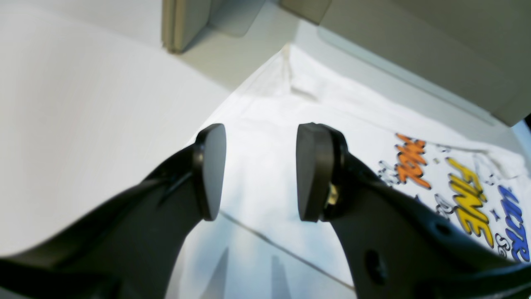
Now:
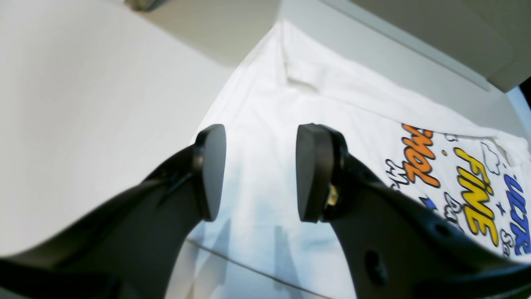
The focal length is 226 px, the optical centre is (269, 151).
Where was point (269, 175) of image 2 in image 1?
[272, 168]
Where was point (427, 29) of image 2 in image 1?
[420, 54]
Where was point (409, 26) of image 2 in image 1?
[403, 51]
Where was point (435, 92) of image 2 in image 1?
[428, 109]
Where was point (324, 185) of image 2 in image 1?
on the gripper
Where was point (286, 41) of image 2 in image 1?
[290, 58]
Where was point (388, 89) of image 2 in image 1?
[382, 102]
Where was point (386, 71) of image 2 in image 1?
[382, 88]
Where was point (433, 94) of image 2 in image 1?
[426, 110]
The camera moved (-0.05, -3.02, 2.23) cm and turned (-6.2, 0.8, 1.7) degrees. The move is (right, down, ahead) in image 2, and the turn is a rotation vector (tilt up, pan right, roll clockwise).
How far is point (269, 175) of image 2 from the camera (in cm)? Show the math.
Match in image 1: (272, 168)
Lens distortion: small
Corrected for the turn = (272, 168) rotated by (6.2, -0.8, -1.7) degrees = (269, 143)
Shift in y = 143 - 175 = -32 px
Pixels from centre = 143 - 151 = -8 px
Depth = (focal length * move down - pixels from centre * move ahead) / shift = (226 * (-3.02) - (-8) * 2.23) / (-32) = (-682.52 - (-17.84)) / (-32) = -664.68 / (-32) = 20.8 cm
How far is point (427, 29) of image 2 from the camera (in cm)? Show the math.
Match in image 1: (420, 54)
Lens distortion: small
Corrected for the turn = (420, 54) rotated by (6.2, -0.8, -1.7) degrees = (420, 20)
Shift in y = 20 - 29 = -9 px, too small to triangulate
Depth: about 43.8 cm
